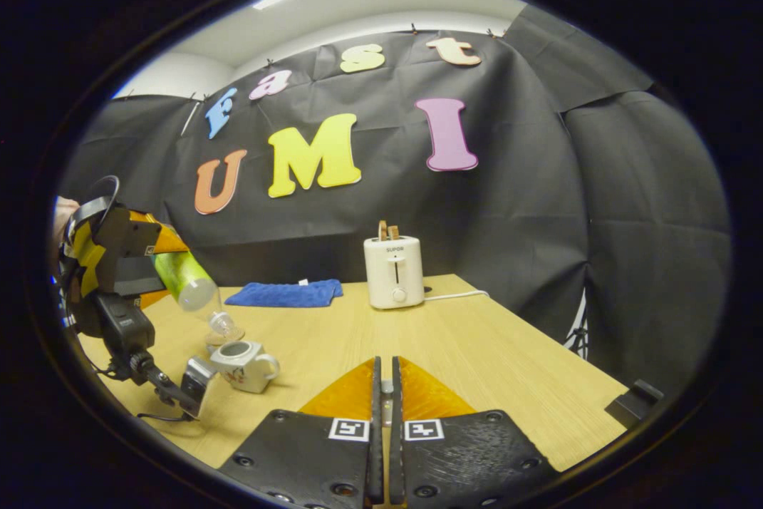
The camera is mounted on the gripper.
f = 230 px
Operator: the white toaster located at (392, 254) how wide
A rough figure will do. Reply in plain English.
Robot: It's about 0.12 meters across.
